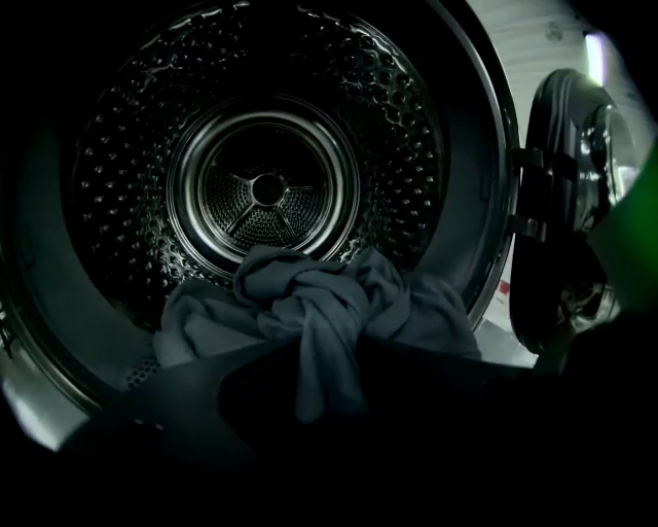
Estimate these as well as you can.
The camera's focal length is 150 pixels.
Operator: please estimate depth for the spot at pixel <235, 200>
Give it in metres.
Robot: 0.396
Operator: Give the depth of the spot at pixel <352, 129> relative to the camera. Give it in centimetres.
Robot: 37.1
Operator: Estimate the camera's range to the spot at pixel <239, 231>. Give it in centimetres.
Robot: 43.0
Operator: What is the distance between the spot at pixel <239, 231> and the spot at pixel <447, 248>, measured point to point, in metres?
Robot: 0.502
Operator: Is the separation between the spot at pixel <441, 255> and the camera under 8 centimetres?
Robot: No.
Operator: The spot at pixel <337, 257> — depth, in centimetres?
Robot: 50.8
